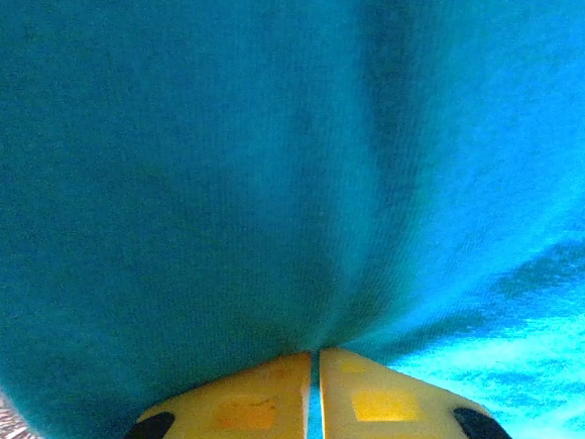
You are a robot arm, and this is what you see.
**Question:** what is distance of pixel column 186, row 332 to the camera
A) 2.1 centimeters B) 14.1 centimeters C) 4.0 centimeters D) 7.5 centimeters
**Answer:** D

**Question:** Say which is more distant from the camera: pixel column 151, row 316 or pixel column 475, row 351.
A) pixel column 151, row 316 B) pixel column 475, row 351
**Answer:** B

**Question:** How far off is pixel column 358, row 347 from whoever took this picture?
A) 6.0 centimeters B) 13.6 centimeters C) 9.1 centimeters D) 4.0 centimeters
**Answer:** C

**Question:** What's the z-distance of pixel column 573, row 189 from the camera?
A) 7.8 centimeters B) 13.2 centimeters
**Answer:** A

**Question:** Tell me the distance between pixel column 475, row 351 and pixel column 358, row 347.
A) 3.1 centimeters B) 5.3 centimeters
**Answer:** A

**Question:** How distant is pixel column 573, row 189 from pixel column 151, row 316?
A) 8.7 centimeters B) 4.6 centimeters
**Answer:** A

